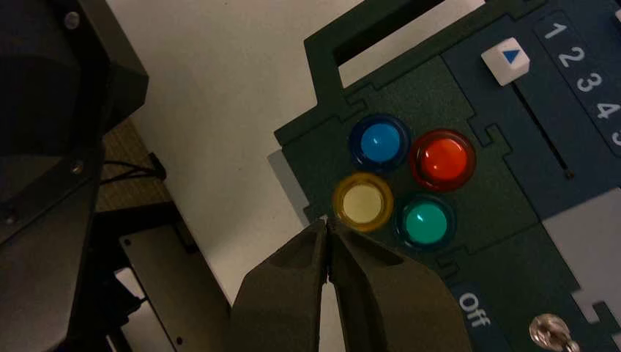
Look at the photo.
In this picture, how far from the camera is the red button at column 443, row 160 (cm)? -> Roughly 15.5 centimetres.
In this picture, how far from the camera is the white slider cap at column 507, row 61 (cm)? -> Roughly 14.3 centimetres.
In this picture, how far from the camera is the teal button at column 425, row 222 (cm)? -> Roughly 15.7 centimetres.
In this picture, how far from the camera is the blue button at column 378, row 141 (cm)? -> Roughly 16.1 centimetres.
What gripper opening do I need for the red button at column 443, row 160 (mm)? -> About 31 millimetres across.
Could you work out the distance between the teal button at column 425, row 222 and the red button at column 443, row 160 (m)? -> I'd say 0.032 metres.
